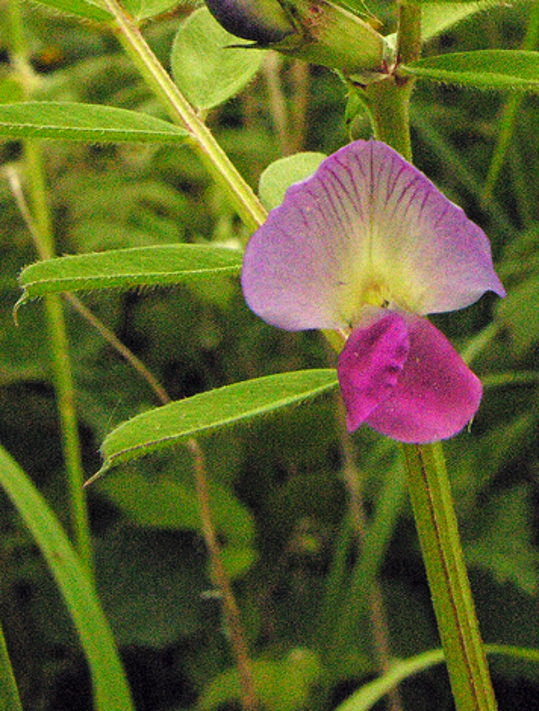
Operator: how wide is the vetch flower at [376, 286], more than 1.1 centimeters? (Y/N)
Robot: Y.
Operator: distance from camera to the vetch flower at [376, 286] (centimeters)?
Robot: 11.1 centimeters.
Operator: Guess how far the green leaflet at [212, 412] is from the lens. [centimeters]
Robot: 11.1 centimeters.
